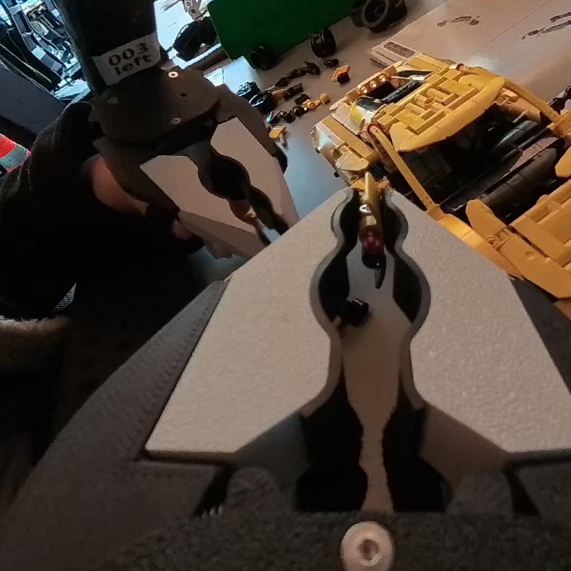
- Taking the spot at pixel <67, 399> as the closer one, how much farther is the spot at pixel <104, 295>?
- About 6.6 cm
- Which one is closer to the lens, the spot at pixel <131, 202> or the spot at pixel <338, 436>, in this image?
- The spot at pixel <338, 436>
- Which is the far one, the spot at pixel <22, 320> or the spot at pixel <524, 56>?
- The spot at pixel <22, 320>
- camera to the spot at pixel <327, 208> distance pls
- About 11.9 cm
